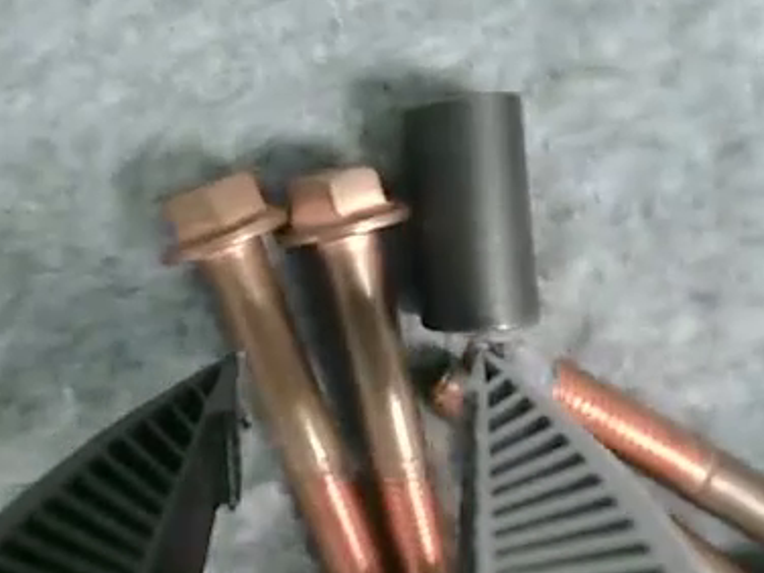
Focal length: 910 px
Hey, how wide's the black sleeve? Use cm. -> About 1.7 cm.
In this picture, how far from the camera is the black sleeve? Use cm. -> About 12.9 cm.
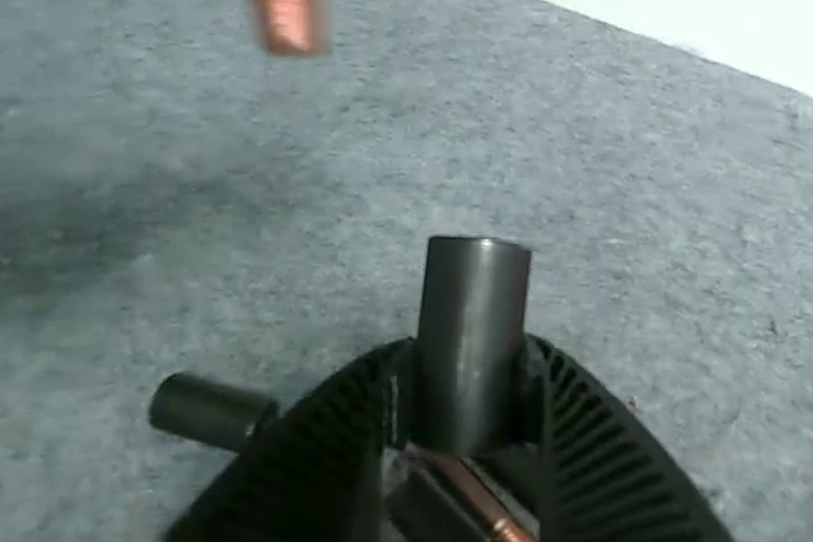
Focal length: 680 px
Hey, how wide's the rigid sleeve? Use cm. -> About 1.9 cm.
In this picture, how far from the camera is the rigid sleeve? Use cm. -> About 12.2 cm.
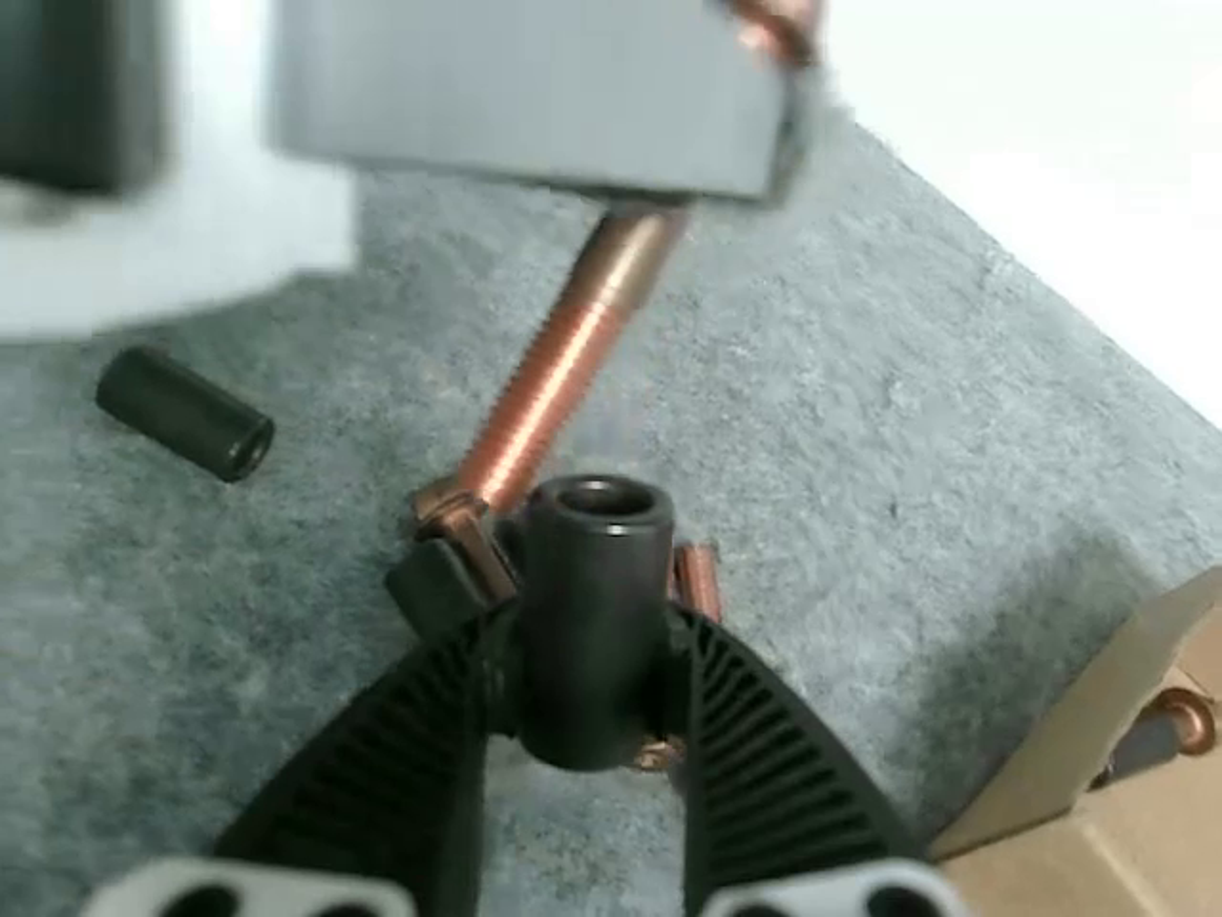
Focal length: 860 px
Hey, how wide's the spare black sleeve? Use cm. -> About 1.8 cm.
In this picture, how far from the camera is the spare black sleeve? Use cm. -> About 18.9 cm.
